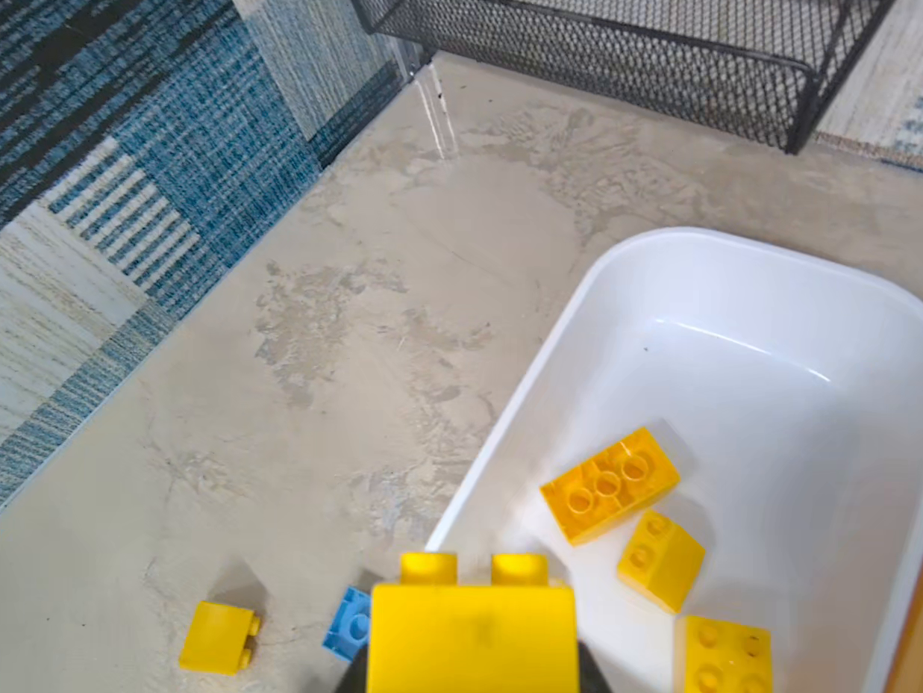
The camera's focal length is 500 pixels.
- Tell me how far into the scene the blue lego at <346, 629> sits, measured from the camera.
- About 10.7 in
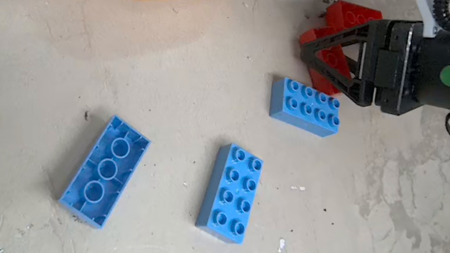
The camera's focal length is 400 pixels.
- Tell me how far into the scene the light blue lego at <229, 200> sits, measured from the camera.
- About 11.5 in
